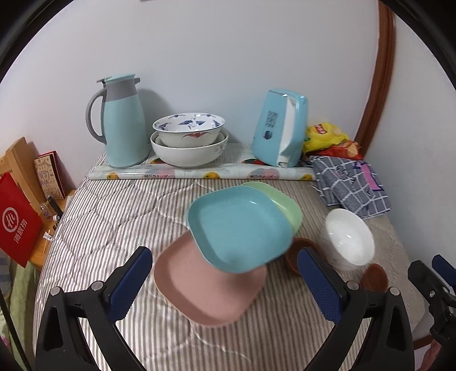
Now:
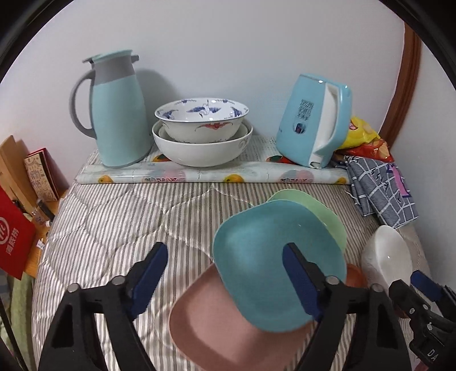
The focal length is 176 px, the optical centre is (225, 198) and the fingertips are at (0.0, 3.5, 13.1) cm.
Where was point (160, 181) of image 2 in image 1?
[155, 177]
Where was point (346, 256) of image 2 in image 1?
[304, 234]
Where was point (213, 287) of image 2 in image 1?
[189, 248]
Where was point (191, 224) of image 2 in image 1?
[177, 207]
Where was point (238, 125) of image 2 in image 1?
[217, 134]
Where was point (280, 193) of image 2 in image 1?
[246, 185]
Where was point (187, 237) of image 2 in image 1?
[173, 216]
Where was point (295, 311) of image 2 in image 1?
[250, 264]
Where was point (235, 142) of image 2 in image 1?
[212, 147]
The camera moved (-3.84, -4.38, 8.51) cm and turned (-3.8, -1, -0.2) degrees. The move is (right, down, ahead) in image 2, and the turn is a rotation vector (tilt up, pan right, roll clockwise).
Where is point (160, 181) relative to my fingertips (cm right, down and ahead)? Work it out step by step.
In image 1: (155, 177)
Lens distortion: small
With the camera's turn undone = (155, 177) rotated by (3.8, 1, 0.2) degrees = (158, 165)
Shift in y = 165 - 181 = -16 px
Pixels from centre = 165 - 198 = -33 px
Depth = (focal length * move down - pixels from centre * move ahead) / shift = (176 * (-4.38) - (-33) * 8.51) / (-16) = (-770.88 - (-280.83)) / (-16) = -490.05 / (-16) = 30.6 cm
Right of the camera ≈ -12.0 cm
Down from the camera ≈ -3.2 cm
Offset = (right, down, depth) - fingertips = (-12.0, -3.2, 30.6) - (0.0, 3.5, 13.1) = (-12.0, -6.7, 17.5) cm
Between the fingers? no
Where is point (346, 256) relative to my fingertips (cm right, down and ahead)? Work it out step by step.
In image 1: (304, 234)
Lens distortion: too large to triangulate
Depth by eye ≈ 23.2 cm
Right of the camera ≈ 20.3 cm
Down from the camera ≈ 9.7 cm
Offset = (right, down, depth) - fingertips = (20.3, 9.7, 23.2) - (0.0, 3.5, 13.1) = (20.3, 6.2, 10.1) cm
Between the fingers? no
